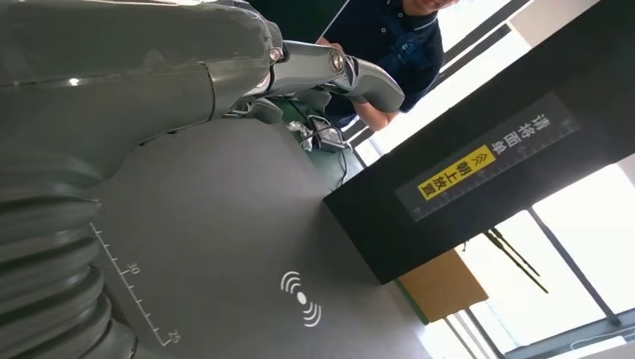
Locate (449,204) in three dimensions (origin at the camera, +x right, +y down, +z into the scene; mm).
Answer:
(165, 28, 405)

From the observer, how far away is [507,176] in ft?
1.238

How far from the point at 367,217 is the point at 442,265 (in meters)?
0.209

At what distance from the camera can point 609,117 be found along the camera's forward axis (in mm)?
337

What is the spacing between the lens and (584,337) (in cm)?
221.0

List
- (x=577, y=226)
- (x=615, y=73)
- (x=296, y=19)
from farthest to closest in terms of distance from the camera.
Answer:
(x=577, y=226)
(x=296, y=19)
(x=615, y=73)

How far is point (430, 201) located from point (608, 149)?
19.2 centimetres

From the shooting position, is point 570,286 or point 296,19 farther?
point 570,286

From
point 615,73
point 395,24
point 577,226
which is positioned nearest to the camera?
point 615,73

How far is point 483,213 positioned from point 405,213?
0.093 meters

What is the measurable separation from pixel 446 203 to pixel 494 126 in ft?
0.354

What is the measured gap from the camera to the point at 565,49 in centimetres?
34.4

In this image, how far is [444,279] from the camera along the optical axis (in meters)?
0.562

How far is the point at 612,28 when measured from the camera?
32.8 cm

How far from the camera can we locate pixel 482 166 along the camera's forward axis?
1.267 feet

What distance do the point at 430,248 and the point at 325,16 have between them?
14.72 inches

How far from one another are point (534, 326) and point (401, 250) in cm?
258.5

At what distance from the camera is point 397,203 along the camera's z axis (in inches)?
16.92

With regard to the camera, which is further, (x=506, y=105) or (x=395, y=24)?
(x=395, y=24)

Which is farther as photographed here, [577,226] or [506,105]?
[577,226]

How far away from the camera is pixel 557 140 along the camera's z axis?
35.6 centimetres

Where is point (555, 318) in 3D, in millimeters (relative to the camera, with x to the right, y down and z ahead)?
(1689, 977, 2276)

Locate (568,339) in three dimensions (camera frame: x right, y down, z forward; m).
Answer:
(1.761, 1.112, 2.246)
